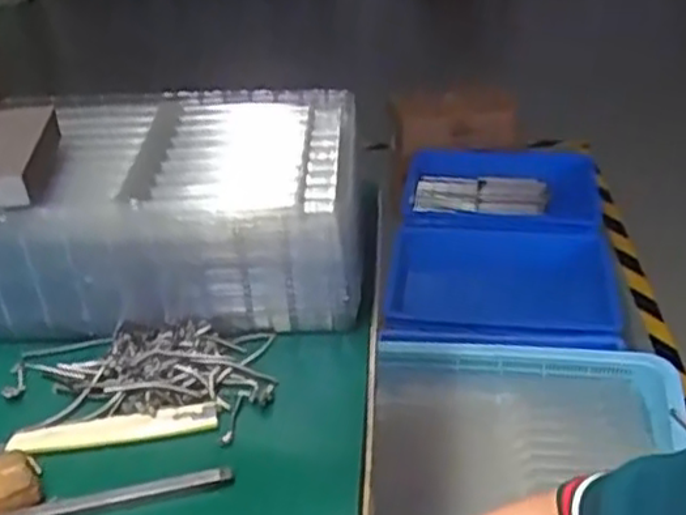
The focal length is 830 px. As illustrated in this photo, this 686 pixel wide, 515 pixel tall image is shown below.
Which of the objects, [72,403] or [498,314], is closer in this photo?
[72,403]

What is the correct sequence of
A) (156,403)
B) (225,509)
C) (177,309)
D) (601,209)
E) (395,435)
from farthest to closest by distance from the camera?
1. (601,209)
2. (395,435)
3. (177,309)
4. (156,403)
5. (225,509)

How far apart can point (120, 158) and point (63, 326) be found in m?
0.119

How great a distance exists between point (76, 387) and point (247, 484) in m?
0.138

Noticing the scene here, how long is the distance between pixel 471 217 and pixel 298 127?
1.014 meters

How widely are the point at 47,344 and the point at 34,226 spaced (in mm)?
100

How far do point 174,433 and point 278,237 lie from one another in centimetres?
13.1

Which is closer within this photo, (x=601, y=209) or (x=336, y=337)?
(x=336, y=337)

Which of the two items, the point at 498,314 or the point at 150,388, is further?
the point at 498,314

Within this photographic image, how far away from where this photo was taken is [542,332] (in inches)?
52.98

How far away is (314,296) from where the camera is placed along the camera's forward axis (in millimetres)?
535

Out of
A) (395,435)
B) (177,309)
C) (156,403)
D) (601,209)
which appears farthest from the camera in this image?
(601,209)

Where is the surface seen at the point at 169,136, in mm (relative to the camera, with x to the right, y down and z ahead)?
(-120, -84, 569)

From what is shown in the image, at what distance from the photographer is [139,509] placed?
0.441 m

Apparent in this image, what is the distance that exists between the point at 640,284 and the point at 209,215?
4.747ft

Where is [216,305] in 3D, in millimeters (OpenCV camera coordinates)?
(-83, 31, 544)

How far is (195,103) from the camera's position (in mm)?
615

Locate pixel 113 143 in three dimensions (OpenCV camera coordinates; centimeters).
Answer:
(-16.0, -8.0, 57.1)

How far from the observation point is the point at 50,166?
54.2 cm

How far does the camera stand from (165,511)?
0.441 meters

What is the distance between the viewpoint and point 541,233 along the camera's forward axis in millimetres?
1614

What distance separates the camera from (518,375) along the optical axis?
0.896 metres

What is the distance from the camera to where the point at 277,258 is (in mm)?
515
